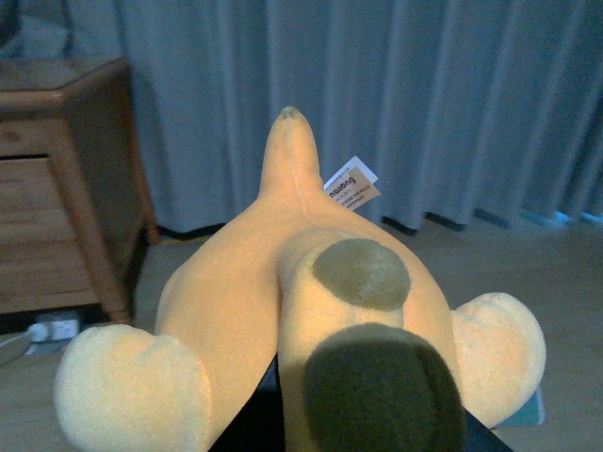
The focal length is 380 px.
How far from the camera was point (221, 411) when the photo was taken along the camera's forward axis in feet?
0.36

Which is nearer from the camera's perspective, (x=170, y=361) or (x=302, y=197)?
(x=170, y=361)

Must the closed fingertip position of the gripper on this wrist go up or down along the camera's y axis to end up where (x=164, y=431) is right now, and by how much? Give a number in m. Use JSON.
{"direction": "down", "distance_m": 0.037}

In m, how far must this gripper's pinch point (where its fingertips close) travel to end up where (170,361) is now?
0.05

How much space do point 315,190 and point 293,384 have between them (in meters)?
0.13

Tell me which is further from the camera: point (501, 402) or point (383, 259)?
point (501, 402)

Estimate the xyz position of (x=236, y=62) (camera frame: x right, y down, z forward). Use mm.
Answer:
(-148, -383, 856)

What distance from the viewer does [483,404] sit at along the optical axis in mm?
128

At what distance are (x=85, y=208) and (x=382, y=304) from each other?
674mm

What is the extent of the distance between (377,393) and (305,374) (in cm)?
1.4

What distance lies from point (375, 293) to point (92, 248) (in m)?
0.71

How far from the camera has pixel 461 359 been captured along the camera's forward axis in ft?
0.43

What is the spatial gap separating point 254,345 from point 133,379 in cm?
3.8

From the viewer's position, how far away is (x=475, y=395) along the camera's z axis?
0.13m

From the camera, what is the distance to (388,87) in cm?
88.1

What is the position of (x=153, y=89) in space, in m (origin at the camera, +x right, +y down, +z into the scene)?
(-0.351, -0.330, 0.880)

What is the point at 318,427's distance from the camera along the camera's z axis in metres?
0.06

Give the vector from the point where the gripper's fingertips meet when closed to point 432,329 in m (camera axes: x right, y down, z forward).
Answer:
(0.036, 0.011, 0.025)

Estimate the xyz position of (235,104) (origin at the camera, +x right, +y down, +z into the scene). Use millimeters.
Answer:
(-157, -297, 886)

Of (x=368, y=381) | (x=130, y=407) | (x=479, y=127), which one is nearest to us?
(x=368, y=381)

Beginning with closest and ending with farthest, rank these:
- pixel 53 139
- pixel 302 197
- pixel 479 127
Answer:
1. pixel 302 197
2. pixel 53 139
3. pixel 479 127

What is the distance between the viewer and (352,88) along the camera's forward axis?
90.8cm

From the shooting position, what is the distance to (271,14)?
0.78 m

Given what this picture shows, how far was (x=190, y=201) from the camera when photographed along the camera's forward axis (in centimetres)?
104.3

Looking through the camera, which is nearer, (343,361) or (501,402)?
(343,361)

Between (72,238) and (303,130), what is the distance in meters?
0.60

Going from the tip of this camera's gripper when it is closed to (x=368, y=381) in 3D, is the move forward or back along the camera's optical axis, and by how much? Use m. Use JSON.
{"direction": "back", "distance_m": 0.037}
